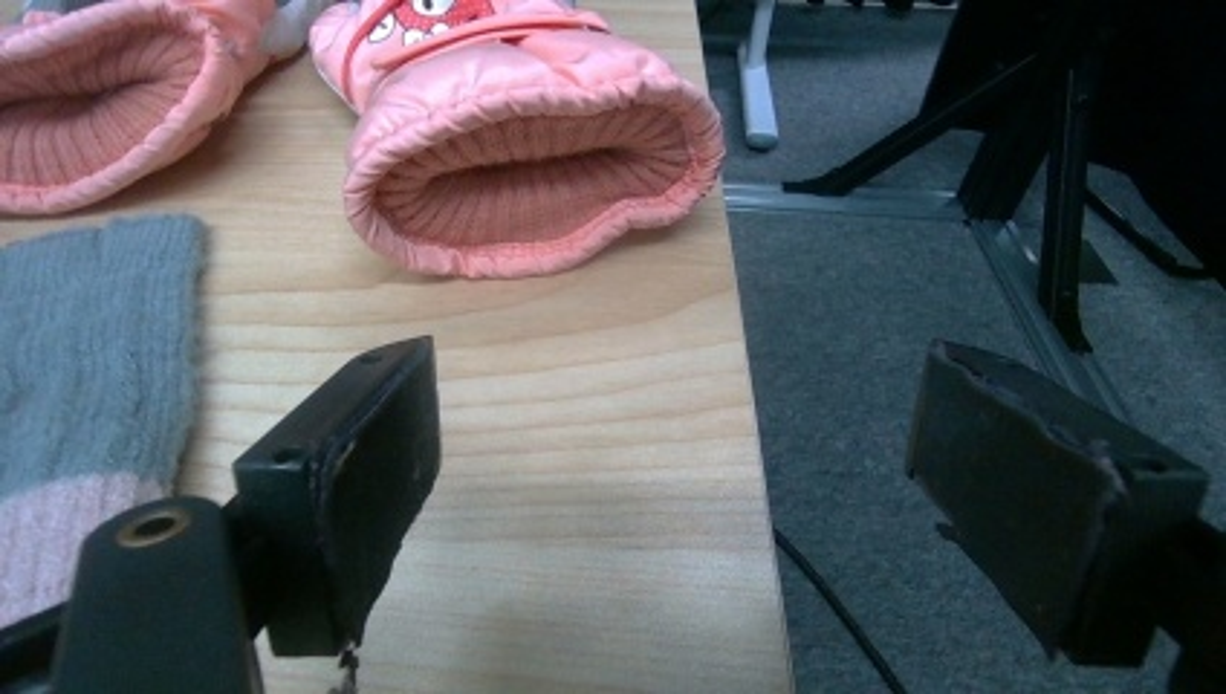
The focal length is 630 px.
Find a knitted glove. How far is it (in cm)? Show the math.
Location: (539, 140)
Edges: (351, 138), (721, 138)
Apparent size = 721 - 351 = 370 px
Actual size ≈ 9.4 cm
Depth = focal length × actual size / apparent size = 630 × 9.4 / 370 = 16.0 cm
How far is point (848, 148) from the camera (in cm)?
140.9
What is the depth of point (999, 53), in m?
1.110
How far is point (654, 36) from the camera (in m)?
0.298
